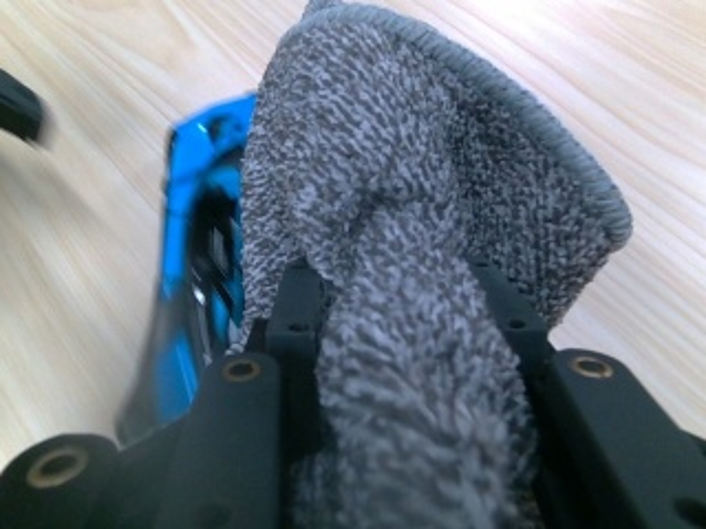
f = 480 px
Find the real distance, not the image one, between point (204, 393) and the bunched grey terry cloth seen at (407, 252). Measure in cm.
4.2
How far from the camera would you say the bunched grey terry cloth seen at (407, 252) is in cm?
8.7
Which is the more distant of point (440, 71) and point (204, 393)?
point (440, 71)
Estimate how far from the lens point (351, 69) is. Measure in cm.
11.1
Please report the distance between the lens and point (422, 34). Measure in cm.
11.8
the camera and point (45, 411) more than 8 cm apart? Yes or no?
Yes
Could you estimate how far point (541, 397) is from the camera in cm?
7.3
Tell me how far into the scene point (437, 378) sits, measured from the camera. Measure in cm.
6.9
